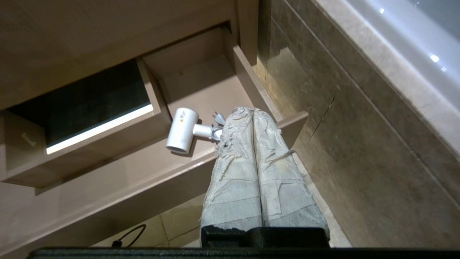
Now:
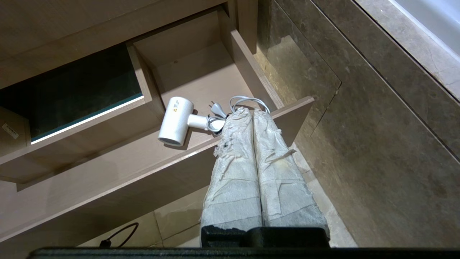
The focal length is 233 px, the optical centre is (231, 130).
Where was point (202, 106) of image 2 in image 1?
[206, 116]
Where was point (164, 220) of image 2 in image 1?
[170, 222]
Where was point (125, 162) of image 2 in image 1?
[135, 168]
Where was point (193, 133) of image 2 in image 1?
[198, 141]
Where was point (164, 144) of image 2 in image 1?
[171, 152]
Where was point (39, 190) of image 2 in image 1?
[56, 194]
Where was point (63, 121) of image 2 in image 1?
[75, 129]
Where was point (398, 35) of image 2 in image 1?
[379, 63]
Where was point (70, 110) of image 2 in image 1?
[82, 119]
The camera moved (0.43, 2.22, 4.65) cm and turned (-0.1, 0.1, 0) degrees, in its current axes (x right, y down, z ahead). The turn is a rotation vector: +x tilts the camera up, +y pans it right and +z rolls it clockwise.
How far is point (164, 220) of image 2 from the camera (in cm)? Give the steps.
Match in image 1: (170, 222)
Lens distortion: small
Corrected for the turn = (170, 222) rotated by (0.1, -0.1, 0) degrees = (170, 222)
Shift in x = 170 - 164 = 6 px, too small to triangulate
Depth ≈ 75.2 cm
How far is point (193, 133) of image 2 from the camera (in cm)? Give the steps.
Match in image 1: (198, 141)
Lens distortion: small
Corrected for the turn = (198, 141) rotated by (0.1, -0.1, 0) degrees = (198, 141)
Shift in y = 141 - 133 = 8 px, too small to triangulate
Depth ≈ 60.7 cm
